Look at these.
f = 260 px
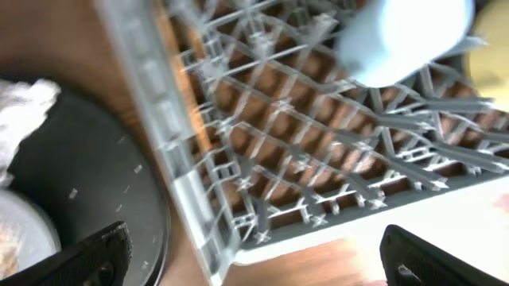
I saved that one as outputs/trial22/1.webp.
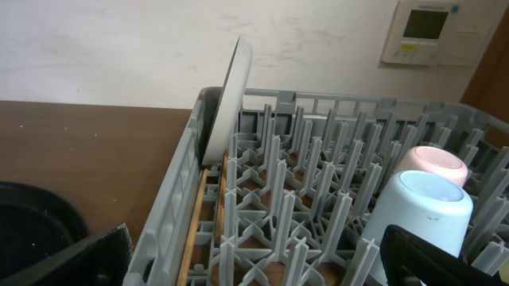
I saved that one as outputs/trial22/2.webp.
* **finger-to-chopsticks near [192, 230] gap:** 20.2 centimeters
